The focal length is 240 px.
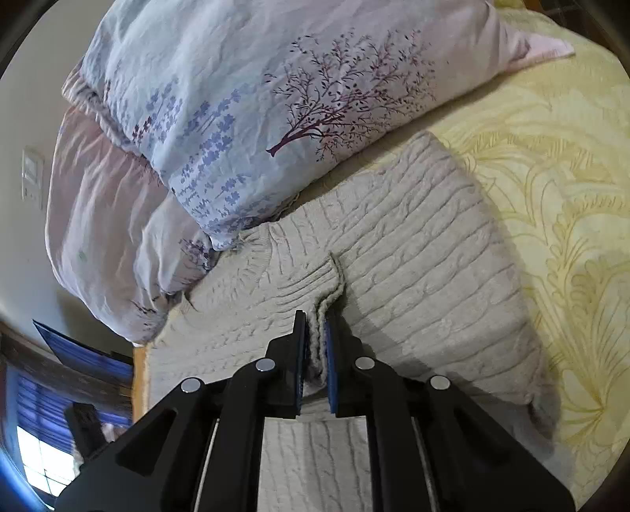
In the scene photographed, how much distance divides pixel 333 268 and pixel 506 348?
102mm

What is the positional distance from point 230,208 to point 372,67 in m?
0.17

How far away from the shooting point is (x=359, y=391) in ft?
0.23

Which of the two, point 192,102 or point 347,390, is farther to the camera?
point 192,102

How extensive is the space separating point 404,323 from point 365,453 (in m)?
0.07

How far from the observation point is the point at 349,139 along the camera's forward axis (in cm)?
16.6

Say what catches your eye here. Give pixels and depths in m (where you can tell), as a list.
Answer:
- window [35,465]
- sweater [413,252]: 0.112 m

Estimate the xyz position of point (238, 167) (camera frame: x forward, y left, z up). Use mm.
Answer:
(183, 63, 72)

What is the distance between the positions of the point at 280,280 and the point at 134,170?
0.790ft

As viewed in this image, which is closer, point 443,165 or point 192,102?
point 443,165

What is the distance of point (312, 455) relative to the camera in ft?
0.36

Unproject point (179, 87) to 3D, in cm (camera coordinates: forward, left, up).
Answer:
(13.6, 10.8, 13.4)

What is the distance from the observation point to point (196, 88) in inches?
5.25

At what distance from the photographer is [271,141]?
16.4 centimetres

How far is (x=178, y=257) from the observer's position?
286mm

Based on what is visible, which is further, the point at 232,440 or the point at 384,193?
the point at 384,193

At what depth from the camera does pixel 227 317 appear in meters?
0.22

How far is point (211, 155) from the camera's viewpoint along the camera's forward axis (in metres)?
0.18
